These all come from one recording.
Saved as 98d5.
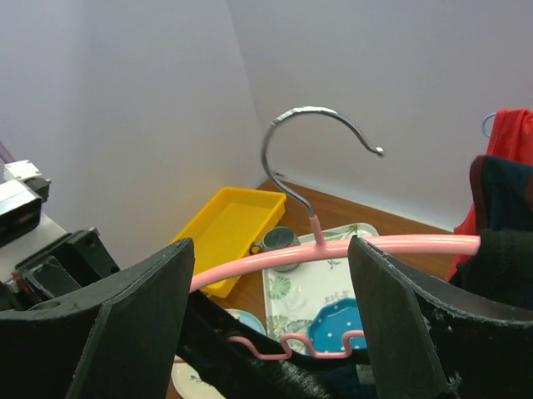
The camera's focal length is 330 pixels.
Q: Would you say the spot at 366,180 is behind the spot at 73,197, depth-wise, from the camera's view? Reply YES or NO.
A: YES.
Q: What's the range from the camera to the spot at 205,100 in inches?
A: Approx. 38.0 in.
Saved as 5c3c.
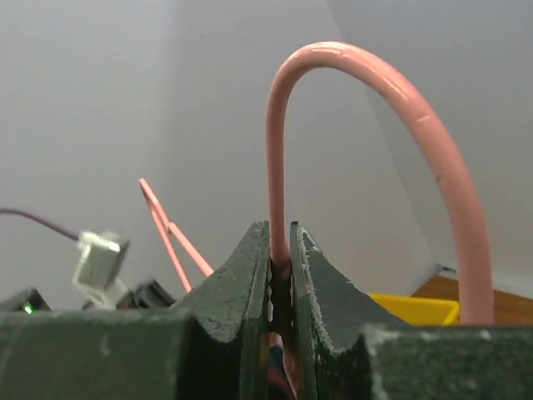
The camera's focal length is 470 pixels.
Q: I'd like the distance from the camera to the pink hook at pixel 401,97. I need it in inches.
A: Approx. 3.1 in.
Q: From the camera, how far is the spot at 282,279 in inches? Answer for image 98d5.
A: Approx. 31.7 in.
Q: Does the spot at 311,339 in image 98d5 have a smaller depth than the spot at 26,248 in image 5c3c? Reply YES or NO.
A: YES.
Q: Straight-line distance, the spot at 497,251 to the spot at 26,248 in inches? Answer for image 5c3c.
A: Approx. 34.2 in.
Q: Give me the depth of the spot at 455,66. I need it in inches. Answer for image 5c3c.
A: Approx. 30.9 in.
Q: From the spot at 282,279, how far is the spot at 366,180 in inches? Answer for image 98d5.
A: Approx. 15.2 in.
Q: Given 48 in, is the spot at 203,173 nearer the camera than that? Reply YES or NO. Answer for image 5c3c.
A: YES.
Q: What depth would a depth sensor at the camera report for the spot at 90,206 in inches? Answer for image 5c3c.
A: Approx. 31.5 in.
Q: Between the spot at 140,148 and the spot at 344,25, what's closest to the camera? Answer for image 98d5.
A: The spot at 344,25.
